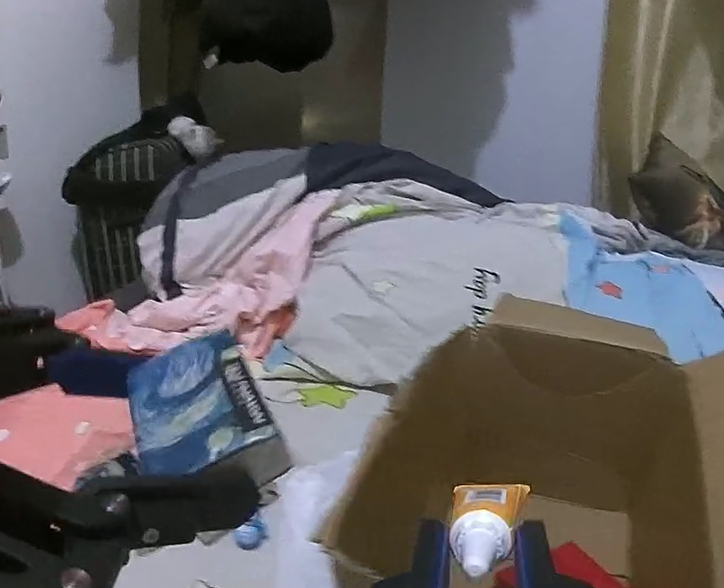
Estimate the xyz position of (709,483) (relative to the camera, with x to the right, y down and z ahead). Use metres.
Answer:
(0.159, 0.083, 0.187)

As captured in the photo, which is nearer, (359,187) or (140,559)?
(140,559)

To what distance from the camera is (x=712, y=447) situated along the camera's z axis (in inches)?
8.18

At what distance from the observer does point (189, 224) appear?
80.0 cm

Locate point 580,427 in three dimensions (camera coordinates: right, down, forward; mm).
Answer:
(170, 102, 368)

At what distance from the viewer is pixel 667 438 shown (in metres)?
0.295

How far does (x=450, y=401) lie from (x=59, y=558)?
0.994ft

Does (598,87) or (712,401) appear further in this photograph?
(598,87)

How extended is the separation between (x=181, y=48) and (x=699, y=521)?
179.7 cm

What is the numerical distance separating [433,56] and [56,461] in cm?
126.3

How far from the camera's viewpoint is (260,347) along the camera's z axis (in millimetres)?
697

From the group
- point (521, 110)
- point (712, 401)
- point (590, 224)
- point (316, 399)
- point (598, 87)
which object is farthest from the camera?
point (521, 110)

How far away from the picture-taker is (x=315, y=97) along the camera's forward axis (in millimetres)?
1461

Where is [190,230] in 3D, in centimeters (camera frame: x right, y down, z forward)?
(-27.6, -10.9, 79.6)

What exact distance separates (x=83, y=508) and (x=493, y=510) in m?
0.096

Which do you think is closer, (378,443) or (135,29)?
(378,443)

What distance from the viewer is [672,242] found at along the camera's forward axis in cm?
87.0

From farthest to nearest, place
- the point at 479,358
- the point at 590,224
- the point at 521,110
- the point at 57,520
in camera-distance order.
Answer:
the point at 521,110
the point at 590,224
the point at 479,358
the point at 57,520

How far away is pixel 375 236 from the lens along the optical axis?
27.75 inches

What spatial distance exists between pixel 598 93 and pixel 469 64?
1.121ft

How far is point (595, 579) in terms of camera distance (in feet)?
0.857

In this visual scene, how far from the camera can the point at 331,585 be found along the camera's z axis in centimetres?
30.0

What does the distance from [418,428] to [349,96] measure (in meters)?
1.302
